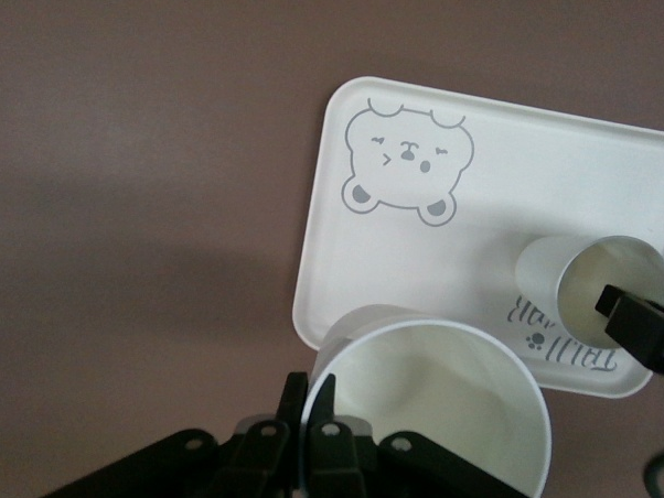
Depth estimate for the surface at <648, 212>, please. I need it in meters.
0.347 m or so.
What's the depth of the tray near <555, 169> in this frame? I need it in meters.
About 0.341 m.
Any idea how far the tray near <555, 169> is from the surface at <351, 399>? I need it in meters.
About 0.258 m.
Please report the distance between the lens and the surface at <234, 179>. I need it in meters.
Its depth is about 0.345 m.
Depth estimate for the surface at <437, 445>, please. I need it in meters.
About 0.109 m from the camera.
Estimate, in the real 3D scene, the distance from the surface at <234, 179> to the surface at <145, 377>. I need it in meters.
0.187 m
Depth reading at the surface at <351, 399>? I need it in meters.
Roughly 0.205 m.
